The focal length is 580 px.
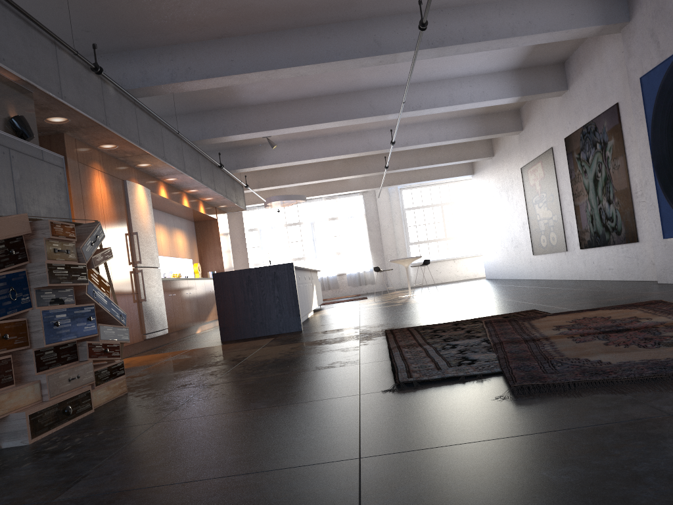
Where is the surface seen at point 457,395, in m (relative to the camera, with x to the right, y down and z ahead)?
(0.46, 0.63, 2.80)

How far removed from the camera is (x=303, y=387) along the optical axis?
3592mm

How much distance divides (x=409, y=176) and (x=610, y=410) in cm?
1734

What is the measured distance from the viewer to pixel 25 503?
6.71 ft

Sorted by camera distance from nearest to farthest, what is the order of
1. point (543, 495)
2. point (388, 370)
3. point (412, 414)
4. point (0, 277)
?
point (543, 495) < point (412, 414) < point (0, 277) < point (388, 370)

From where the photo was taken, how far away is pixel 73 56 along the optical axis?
604cm

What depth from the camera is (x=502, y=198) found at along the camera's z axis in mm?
16043

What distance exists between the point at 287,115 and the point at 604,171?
217 inches

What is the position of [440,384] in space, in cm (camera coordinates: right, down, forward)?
(42, 64, 312)

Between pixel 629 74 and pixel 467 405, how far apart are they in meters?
6.92

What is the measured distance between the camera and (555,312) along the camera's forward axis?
233 inches

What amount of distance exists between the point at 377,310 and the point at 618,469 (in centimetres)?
869

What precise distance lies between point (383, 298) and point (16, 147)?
10835mm

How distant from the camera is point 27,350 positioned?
3371 millimetres

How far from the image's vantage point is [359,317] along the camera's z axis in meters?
9.07

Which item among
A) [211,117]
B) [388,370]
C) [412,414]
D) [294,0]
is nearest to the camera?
[412,414]

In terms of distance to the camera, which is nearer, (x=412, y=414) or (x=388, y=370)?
(x=412, y=414)

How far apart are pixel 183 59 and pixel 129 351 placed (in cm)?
391

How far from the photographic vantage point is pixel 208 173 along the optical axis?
1123cm

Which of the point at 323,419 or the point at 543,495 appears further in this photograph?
the point at 323,419

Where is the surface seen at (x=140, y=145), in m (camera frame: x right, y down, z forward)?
(-2.91, -1.58, 7.69)

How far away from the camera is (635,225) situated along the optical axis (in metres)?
8.69
